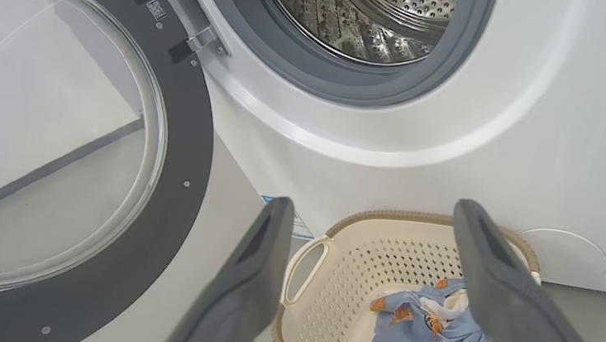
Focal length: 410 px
Now find how far the basket at pixel x=403, y=219 is from the spot at x=359, y=301.
Approximately 16.0 centimeters
Now find how far the spot at x=565, y=246 is from the spot at x=501, y=10.
Approximately 28.6 centimeters
Now find how far the spot at x=395, y=83 is from the spot at x=484, y=170.
Approximately 13.8 centimeters
Now find how far the spot at x=603, y=25 is from the spot at x=523, y=128.
Approximately 11.7 centimeters
What's the depth to the basket at pixel x=403, y=219?
Approximately 55.2 centimeters
Of the spot at x=603, y=25 and the spot at x=395, y=83, is the latter farther from the camera? Reply YES or NO.
YES
So how far away from us is the spot at x=359, y=301 in this picture?
Approximately 62.3 centimeters
